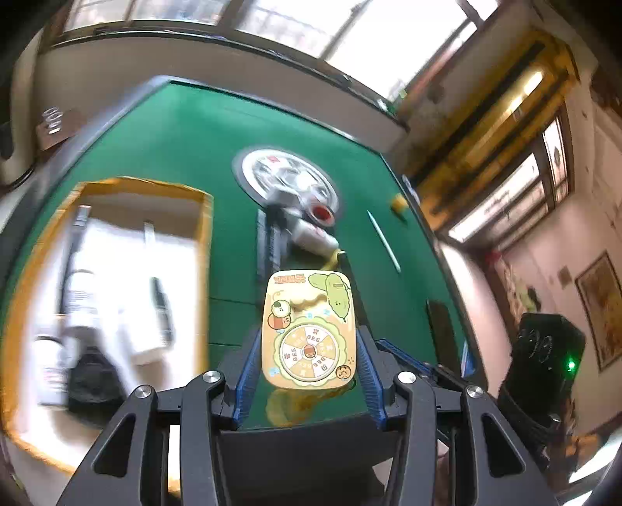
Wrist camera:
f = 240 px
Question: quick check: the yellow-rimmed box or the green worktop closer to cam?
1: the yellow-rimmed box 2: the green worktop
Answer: 1

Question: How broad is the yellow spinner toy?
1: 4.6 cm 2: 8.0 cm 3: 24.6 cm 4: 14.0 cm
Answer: 1

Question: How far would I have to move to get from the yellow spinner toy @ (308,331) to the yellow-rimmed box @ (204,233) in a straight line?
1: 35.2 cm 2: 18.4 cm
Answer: 2

